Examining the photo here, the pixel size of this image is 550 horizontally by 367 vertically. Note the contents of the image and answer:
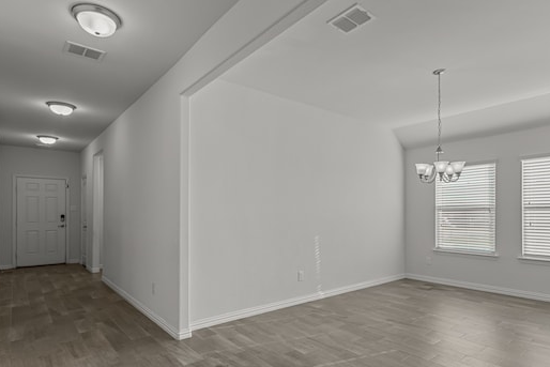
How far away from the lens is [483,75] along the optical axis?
3997 mm

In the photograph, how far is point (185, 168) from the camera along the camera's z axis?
11.9 feet

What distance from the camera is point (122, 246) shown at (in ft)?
17.3

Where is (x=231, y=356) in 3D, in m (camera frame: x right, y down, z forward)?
(-0.38, 1.52, 3.07)

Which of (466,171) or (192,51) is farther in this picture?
(466,171)

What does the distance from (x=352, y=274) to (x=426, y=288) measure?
1294mm

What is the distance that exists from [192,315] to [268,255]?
1.17 m

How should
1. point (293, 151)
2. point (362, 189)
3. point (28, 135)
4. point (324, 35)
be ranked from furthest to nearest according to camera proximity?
1. point (28, 135)
2. point (362, 189)
3. point (293, 151)
4. point (324, 35)

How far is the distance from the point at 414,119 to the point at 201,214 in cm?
397

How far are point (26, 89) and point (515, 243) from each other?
705cm

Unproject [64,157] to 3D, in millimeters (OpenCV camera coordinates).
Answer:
(-5057, -611, 8621)

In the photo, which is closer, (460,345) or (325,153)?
(460,345)

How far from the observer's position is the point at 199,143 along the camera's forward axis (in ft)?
13.0

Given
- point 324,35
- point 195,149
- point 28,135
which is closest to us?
point 324,35

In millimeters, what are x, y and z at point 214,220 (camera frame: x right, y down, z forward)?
(-684, 427, 4018)

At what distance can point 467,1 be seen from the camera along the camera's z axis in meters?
2.61

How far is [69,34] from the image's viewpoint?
312 cm

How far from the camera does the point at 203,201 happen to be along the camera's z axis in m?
3.94

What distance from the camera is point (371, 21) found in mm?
2891

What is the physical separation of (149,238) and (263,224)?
4.60 feet

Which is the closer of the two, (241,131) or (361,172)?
(241,131)

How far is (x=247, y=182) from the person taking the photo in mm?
4327

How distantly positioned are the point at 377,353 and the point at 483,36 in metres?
2.95
